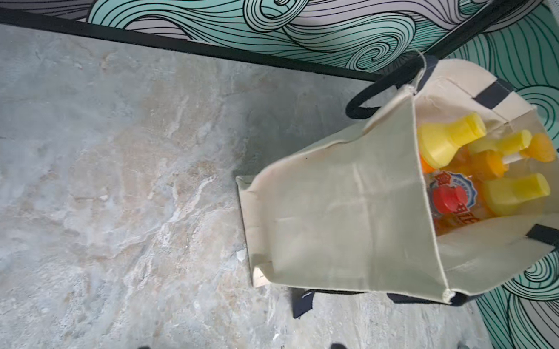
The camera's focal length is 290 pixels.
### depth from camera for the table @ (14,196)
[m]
0.264 m.

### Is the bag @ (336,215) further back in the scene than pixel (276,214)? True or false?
False.

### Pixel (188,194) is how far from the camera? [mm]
376 mm.

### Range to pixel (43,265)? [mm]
260 mm.

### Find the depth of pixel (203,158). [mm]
408 mm.

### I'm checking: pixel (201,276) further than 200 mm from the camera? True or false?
True.

